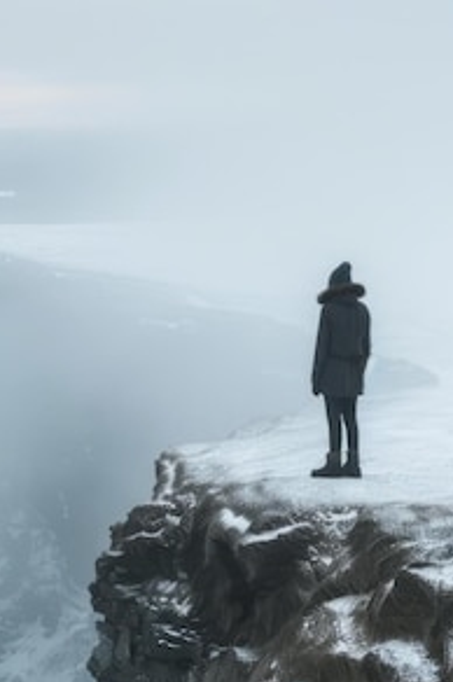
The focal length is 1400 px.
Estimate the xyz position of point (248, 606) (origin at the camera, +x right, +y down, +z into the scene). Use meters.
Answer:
(0.32, 3.72, 19.47)

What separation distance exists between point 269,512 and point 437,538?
4015 mm

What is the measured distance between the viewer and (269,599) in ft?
61.6

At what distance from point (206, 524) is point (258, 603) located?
3003 millimetres

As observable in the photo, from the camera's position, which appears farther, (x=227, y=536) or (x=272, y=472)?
(x=272, y=472)

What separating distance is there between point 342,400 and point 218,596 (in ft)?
11.0

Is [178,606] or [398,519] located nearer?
[398,519]

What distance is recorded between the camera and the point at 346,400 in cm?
2031

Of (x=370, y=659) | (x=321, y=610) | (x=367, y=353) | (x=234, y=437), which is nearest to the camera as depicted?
(x=370, y=659)

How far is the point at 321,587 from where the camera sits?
56.3 feet

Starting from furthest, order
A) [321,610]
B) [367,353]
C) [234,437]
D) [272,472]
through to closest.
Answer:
[234,437]
[272,472]
[367,353]
[321,610]

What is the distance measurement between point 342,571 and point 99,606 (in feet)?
28.3

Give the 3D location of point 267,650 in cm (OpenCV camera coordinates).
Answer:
(53, 394, 1766)

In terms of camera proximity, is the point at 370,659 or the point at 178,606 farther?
the point at 178,606

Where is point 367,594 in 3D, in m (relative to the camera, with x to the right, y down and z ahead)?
(1.64, 2.93, 16.13)

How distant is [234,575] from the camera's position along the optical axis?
786 inches

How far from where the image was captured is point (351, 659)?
561 inches

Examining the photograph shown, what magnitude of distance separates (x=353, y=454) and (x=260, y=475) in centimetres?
271

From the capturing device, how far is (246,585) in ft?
64.1

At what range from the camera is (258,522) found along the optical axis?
64.6 feet

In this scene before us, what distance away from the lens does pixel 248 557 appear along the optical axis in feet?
62.8

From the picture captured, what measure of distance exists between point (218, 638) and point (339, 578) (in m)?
3.55
